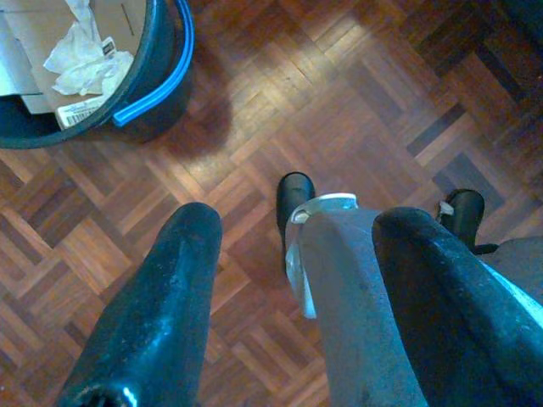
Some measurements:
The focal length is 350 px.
The depth gap between the black bin @ (128, 85) and the farther parquet floor @ (280, 111) is 28.4 cm.
The spot at (16, 351) lies at roughly 66.4 cm from the camera.
The z-distance from the camera to the spot at (333, 108) is 61.0 cm.
The estimated depth of the spot at (400, 309) from the camera is 8.7 cm.
The spot at (90, 176) and the parquet floor @ (280, 111) are 37.1 cm apart.
In camera coordinates, the spot at (90, 176) has a depth of 63.3 cm.
